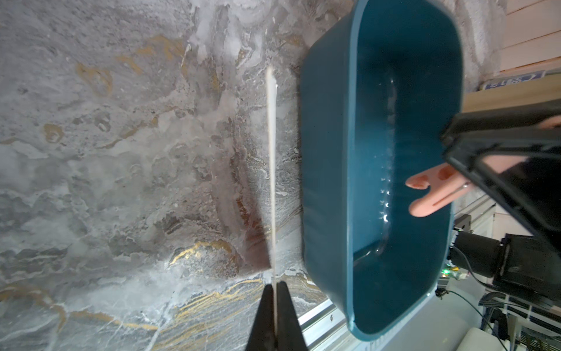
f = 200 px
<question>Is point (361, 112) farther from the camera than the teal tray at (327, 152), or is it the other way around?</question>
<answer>Point (361, 112).</answer>
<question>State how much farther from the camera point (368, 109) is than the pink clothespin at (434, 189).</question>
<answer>2.8 in.</answer>
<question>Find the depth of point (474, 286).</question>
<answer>19.9 in.</answer>
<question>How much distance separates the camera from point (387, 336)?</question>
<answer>11.8 in.</answer>
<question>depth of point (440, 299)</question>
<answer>15.5 in.</answer>
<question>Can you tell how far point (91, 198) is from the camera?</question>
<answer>4.3 in.</answer>
